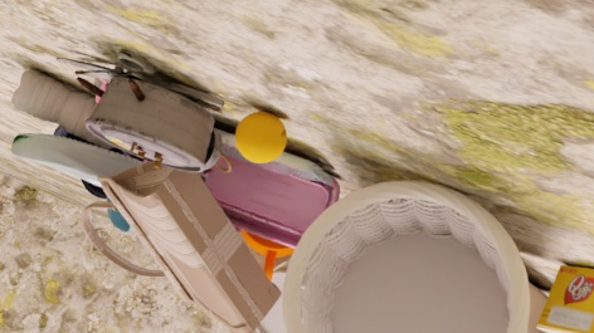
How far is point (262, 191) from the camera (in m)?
1.000
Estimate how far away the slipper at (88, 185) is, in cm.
132.3
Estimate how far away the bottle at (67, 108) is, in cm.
116.7
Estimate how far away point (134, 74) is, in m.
0.950
